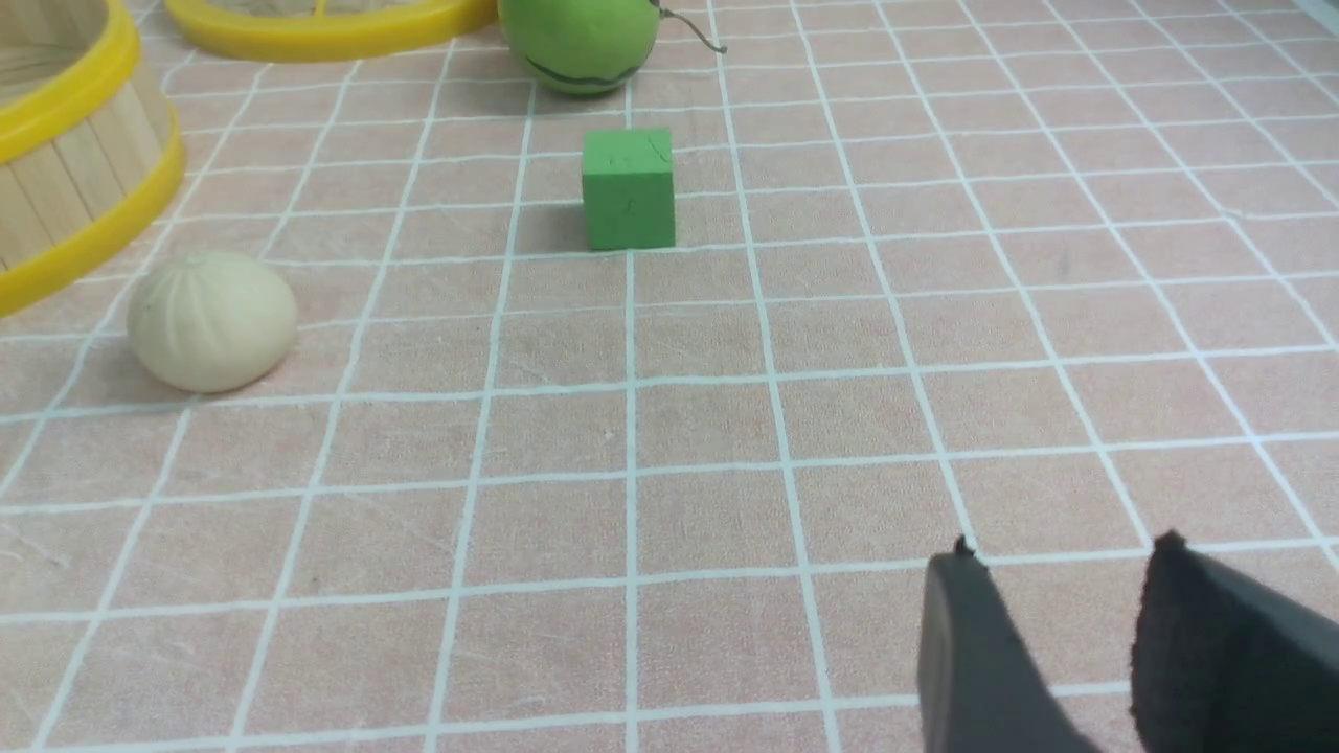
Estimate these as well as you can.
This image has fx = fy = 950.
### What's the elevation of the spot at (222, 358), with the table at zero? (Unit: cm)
1.8cm.

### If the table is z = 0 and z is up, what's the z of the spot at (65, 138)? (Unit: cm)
5.0cm.

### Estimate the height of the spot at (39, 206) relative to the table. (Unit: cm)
3.4cm.

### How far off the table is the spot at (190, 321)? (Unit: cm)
3.0cm.

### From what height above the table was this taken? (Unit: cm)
22.1cm.

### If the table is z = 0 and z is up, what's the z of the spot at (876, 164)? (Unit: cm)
0.0cm.

